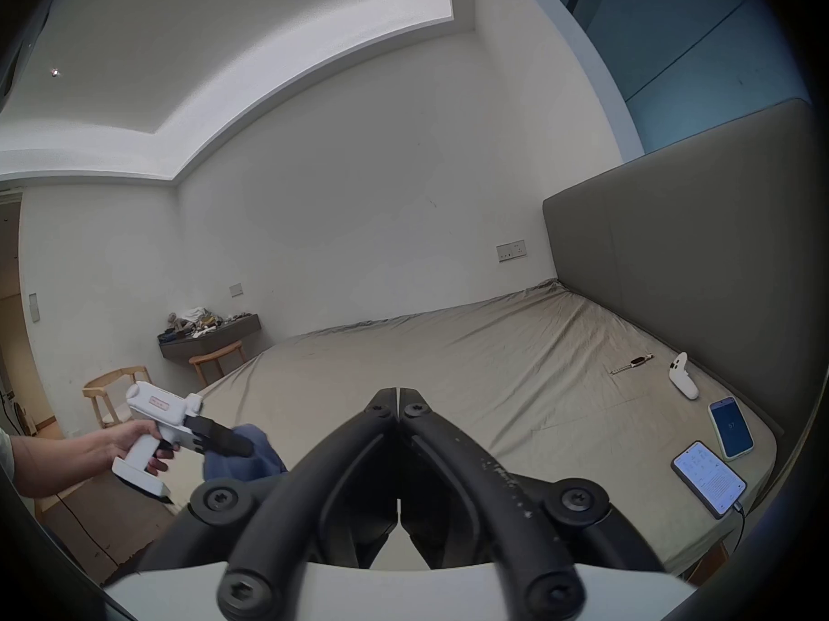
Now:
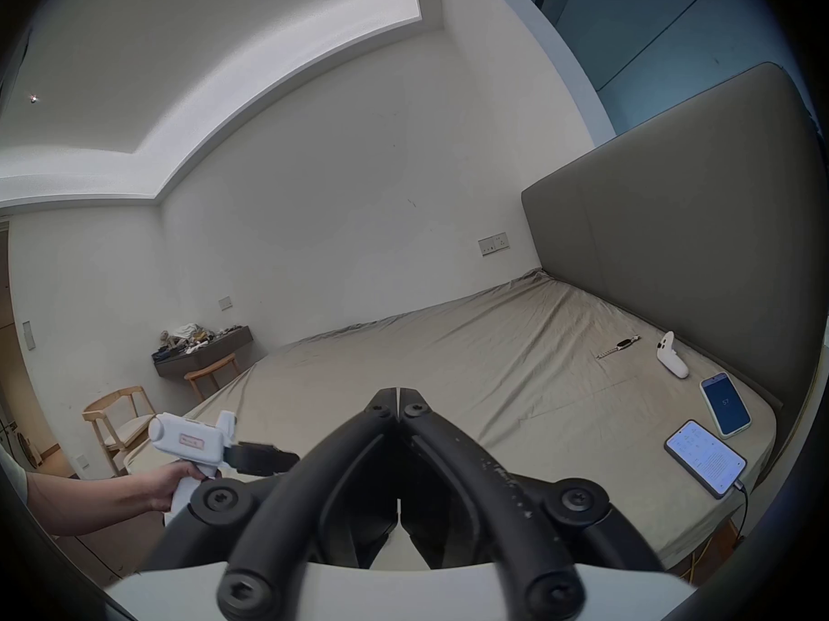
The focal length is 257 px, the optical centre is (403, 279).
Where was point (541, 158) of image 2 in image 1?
[566, 169]
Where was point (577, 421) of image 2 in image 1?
[589, 435]
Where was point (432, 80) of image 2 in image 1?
[460, 82]
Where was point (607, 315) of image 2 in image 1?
[622, 332]
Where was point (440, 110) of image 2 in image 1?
[466, 113]
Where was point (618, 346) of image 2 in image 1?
[632, 363]
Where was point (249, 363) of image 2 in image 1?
[256, 352]
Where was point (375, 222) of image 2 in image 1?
[394, 221]
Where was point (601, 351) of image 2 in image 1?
[615, 367]
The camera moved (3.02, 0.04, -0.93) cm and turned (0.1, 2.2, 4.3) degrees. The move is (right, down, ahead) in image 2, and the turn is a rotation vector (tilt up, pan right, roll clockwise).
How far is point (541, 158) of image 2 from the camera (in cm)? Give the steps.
Same point in image 1: (566, 169)
Lens distortion: too large to triangulate
Depth ≈ 99.9 cm
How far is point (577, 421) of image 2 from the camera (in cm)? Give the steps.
Same point in image 1: (589, 435)
Lens distortion: too large to triangulate
Depth ≈ 36.3 cm
